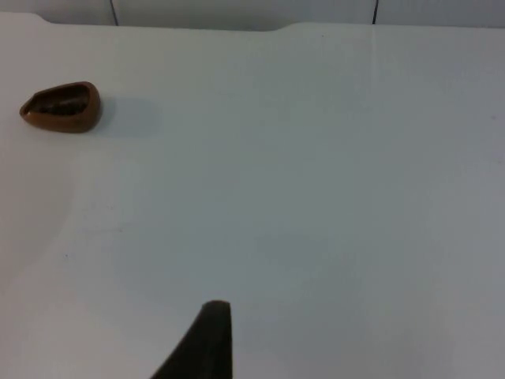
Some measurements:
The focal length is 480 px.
[request] How long is the small brown rounded-triangle cup from one end to the other?
(1) 5.2 cm (2) 1.6 cm (3) 9.5 cm (4) 2.9 cm
[reply] 3
[request] What distance separates the small brown rounded-triangle cup from the camera?
(1) 59.7 cm (2) 102.5 cm
[reply] 1
